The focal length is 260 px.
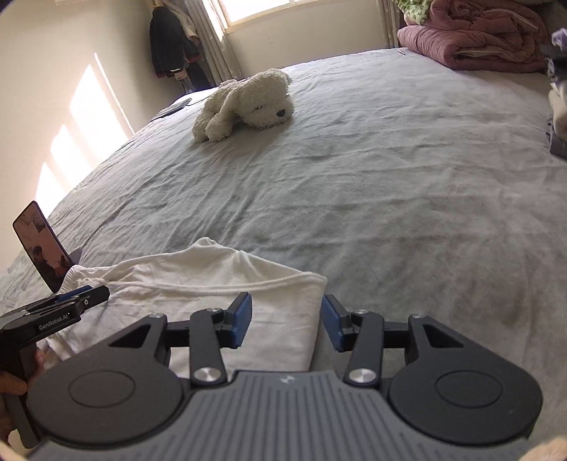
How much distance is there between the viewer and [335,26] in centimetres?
172.6

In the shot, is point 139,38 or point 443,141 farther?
point 139,38

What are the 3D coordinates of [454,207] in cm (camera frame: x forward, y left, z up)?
(21.4, -16.2, 2.7)

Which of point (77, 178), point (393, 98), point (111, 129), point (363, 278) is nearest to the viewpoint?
point (363, 278)

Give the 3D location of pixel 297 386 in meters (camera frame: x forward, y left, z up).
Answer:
(0.054, -0.003, -0.035)

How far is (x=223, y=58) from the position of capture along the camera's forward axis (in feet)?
6.569

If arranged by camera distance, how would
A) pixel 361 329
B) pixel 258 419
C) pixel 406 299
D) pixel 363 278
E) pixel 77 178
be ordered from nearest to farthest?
pixel 258 419
pixel 361 329
pixel 406 299
pixel 363 278
pixel 77 178

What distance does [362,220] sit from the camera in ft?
0.797

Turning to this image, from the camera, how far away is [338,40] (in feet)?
5.950

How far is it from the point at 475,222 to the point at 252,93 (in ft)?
1.528

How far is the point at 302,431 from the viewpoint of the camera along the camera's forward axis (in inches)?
1.60

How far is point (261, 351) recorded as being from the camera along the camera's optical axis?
16.7 centimetres

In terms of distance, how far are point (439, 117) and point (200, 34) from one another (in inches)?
96.42

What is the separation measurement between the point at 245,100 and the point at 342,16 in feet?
6.742

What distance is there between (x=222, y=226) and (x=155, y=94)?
2.412 m

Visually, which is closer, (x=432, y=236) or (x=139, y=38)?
(x=432, y=236)

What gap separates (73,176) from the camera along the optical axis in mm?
1329

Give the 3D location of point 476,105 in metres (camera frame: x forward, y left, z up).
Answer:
(0.359, -0.364, 0.247)

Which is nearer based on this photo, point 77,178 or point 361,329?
point 361,329

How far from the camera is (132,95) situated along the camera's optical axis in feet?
5.755

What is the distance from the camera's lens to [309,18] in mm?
1723

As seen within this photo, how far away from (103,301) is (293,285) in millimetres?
217

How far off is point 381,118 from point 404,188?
22.0cm
